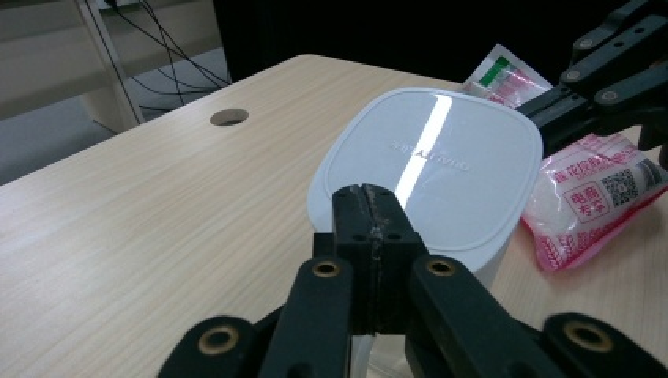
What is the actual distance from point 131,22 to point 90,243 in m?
1.439

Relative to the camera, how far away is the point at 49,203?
0.315 meters

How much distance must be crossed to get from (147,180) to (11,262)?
0.118 meters

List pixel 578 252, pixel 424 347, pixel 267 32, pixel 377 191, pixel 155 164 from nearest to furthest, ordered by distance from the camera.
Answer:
pixel 424 347, pixel 377 191, pixel 578 252, pixel 155 164, pixel 267 32

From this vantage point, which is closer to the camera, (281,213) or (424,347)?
(424,347)

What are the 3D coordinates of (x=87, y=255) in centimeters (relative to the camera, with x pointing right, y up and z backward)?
(-19.2, -5.2, -26.4)

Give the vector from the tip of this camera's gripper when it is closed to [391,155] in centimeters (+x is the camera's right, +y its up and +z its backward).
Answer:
(1.3, 2.1, -2.0)

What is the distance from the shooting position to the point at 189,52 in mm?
1575

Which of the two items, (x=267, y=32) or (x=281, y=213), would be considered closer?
(x=281, y=213)

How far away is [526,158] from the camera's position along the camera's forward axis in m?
0.118

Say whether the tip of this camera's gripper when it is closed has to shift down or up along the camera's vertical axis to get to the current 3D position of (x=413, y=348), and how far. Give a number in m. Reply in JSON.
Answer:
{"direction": "down", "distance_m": 0.027}

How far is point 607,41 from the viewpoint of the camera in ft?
0.581

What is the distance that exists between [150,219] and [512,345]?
305 mm

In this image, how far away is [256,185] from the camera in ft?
1.067

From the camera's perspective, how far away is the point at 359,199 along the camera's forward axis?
105 mm

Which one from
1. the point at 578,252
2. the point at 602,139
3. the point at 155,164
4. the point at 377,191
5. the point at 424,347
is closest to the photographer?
the point at 424,347

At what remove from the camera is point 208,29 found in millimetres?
1589

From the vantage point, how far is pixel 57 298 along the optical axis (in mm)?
234

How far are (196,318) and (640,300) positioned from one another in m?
0.285

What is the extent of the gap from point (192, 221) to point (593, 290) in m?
0.301

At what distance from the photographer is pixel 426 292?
2.49 inches

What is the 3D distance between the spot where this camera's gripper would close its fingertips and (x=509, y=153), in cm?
5.8

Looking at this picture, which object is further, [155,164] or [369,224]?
[155,164]

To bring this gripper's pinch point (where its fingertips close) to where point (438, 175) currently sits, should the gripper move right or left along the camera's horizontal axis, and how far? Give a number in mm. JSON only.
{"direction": "right", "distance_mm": 27}

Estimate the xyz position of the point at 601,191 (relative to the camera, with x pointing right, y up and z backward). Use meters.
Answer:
(0.186, -0.001, -0.237)

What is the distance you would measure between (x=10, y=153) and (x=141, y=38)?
936mm

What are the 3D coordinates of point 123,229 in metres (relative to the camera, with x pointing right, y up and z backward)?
(-0.176, -0.033, -0.285)
